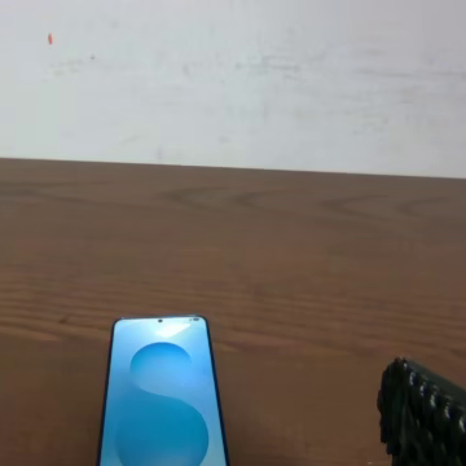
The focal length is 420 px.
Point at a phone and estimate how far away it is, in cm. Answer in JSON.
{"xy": [162, 427], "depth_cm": 25.5}
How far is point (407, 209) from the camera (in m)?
0.52
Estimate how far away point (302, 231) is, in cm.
47.0
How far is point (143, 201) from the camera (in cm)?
52.4
